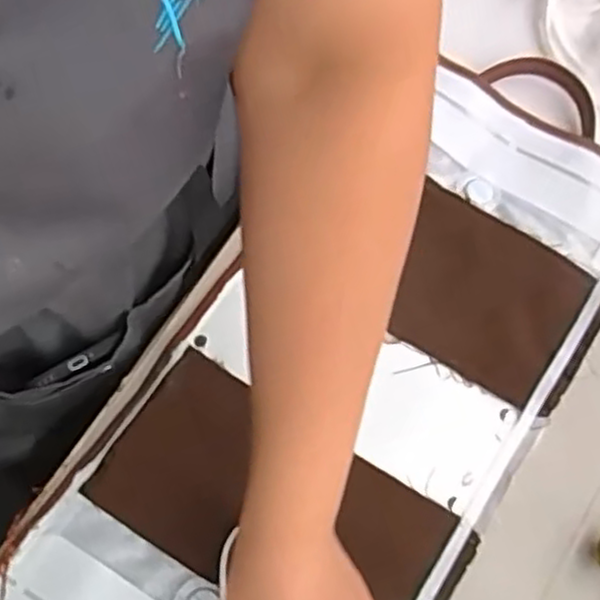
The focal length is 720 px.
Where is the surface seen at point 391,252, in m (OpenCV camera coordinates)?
(0.037, -0.017, 0.311)

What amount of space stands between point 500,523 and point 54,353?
305 mm

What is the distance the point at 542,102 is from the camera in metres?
0.640

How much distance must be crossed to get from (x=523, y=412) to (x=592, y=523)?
3.35 inches

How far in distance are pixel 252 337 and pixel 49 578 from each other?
204 mm

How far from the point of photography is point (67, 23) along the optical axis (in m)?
0.189

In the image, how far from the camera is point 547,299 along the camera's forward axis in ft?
1.773

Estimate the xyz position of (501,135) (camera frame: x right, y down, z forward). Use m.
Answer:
(0.154, -0.120, 0.598)

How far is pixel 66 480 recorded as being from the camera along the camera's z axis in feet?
1.404

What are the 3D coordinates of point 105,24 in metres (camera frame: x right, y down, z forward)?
(-0.051, -0.068, 0.199)

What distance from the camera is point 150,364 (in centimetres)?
47.5

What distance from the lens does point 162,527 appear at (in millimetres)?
419

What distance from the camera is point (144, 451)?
1.438 feet

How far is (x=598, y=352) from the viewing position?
516 millimetres

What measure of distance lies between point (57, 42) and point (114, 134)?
0.164 feet

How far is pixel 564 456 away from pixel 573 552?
0.064 metres

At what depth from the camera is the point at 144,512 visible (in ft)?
1.385
